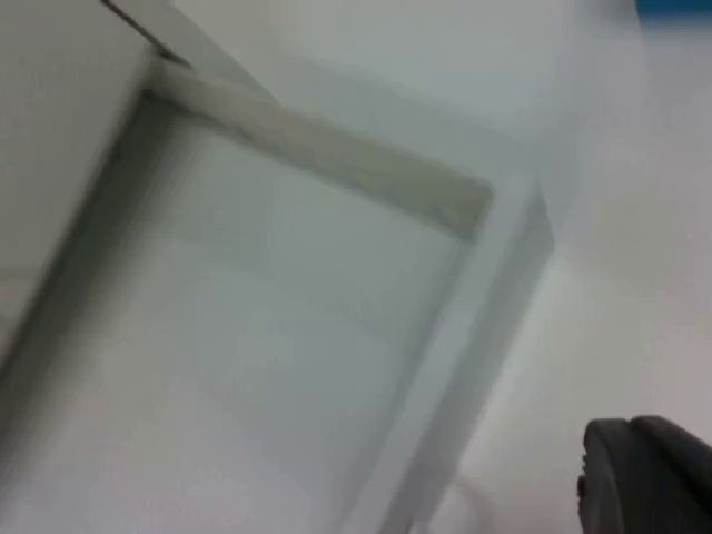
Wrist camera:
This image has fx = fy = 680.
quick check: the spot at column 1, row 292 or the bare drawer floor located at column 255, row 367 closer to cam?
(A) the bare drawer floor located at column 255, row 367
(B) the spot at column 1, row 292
(B) the spot at column 1, row 292
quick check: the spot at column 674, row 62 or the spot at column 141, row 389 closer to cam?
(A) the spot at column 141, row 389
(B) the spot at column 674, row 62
(B) the spot at column 674, row 62
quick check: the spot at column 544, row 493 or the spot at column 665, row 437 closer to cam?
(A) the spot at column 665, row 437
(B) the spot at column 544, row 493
(A) the spot at column 665, row 437
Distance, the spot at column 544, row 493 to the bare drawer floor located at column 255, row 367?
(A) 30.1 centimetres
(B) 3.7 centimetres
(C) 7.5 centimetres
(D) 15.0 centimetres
(D) 15.0 centimetres
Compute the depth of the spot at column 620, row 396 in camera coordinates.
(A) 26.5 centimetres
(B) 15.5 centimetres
(A) 26.5 centimetres
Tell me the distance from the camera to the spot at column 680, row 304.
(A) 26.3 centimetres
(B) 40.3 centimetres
(A) 26.3 centimetres
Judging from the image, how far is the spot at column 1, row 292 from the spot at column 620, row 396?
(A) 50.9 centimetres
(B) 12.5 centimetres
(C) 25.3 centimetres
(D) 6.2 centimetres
(C) 25.3 centimetres
